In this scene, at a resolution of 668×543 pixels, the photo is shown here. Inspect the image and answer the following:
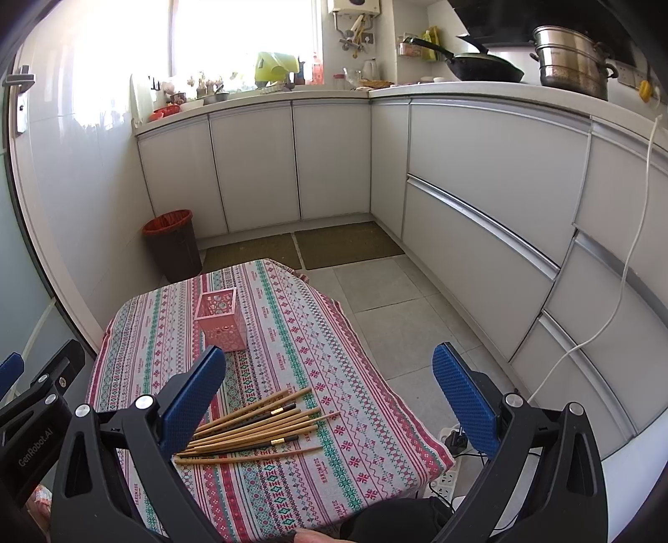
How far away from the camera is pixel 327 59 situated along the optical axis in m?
1.296

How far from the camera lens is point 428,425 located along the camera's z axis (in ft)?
1.821

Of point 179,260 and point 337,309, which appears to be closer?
point 337,309

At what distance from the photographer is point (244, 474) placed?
0.899 feet

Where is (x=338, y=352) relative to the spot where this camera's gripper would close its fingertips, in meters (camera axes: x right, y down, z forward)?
(0.014, 0.103, 0.334)

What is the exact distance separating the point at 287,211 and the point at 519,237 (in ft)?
3.668

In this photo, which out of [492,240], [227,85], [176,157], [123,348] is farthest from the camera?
[227,85]

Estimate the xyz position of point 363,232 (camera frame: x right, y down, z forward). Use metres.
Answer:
(0.183, -0.245, 1.414)

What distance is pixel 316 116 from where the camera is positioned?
108.1cm

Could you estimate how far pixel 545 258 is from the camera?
427 mm

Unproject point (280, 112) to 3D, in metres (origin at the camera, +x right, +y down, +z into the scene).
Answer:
(-0.234, -0.775, 1.030)

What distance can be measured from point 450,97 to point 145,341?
1.066 m

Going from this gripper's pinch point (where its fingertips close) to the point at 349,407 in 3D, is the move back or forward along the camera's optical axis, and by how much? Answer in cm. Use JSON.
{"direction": "forward", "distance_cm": 24.0}

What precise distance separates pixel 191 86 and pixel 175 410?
1.952 metres

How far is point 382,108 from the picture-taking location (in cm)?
100.0

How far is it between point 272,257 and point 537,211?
3.675 ft

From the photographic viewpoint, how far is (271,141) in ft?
3.607

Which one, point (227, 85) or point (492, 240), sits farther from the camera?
point (227, 85)

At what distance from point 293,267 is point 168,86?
1508mm

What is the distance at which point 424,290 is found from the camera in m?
1.000

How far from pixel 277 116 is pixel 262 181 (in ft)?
1.107

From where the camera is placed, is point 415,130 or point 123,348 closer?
point 123,348

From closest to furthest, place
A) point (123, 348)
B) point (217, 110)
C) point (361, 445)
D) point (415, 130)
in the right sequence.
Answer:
point (361, 445) → point (123, 348) → point (415, 130) → point (217, 110)

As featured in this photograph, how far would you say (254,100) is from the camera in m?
0.951

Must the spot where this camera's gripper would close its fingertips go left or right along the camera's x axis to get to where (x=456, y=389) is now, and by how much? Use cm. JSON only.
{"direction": "right", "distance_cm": 4.8}

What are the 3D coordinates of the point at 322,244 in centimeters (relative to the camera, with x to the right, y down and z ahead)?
(-3.9, -16.3, 132.3)

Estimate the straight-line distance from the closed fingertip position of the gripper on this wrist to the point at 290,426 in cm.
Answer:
29.1
